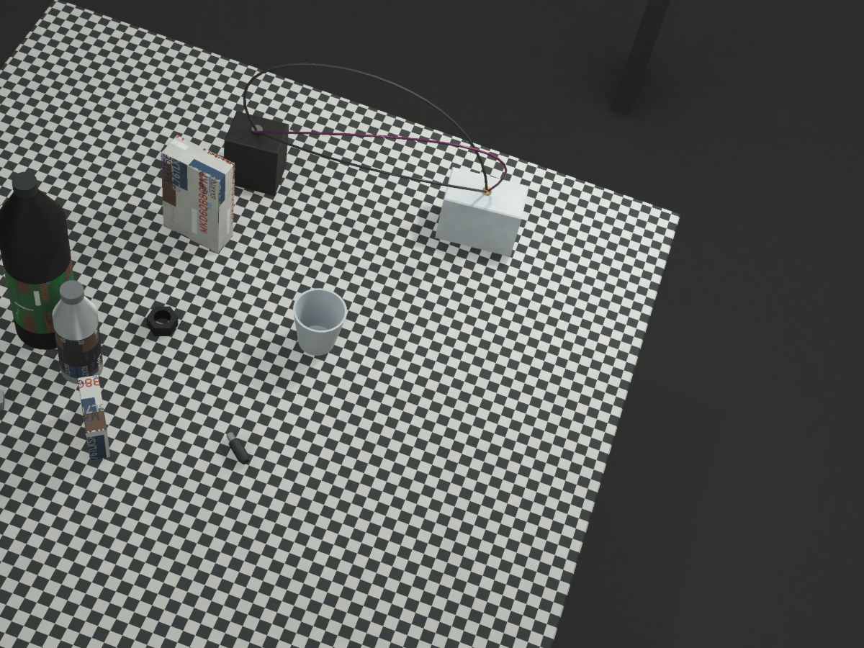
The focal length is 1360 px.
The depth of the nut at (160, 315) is one hundred ninety-five centimetres.
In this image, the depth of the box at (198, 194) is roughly one hundred ninety-five centimetres.
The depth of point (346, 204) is two hundred thirteen centimetres.
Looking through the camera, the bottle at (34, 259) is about one hundred seventy-four centimetres away.
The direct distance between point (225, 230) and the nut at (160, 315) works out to seventeen centimetres.
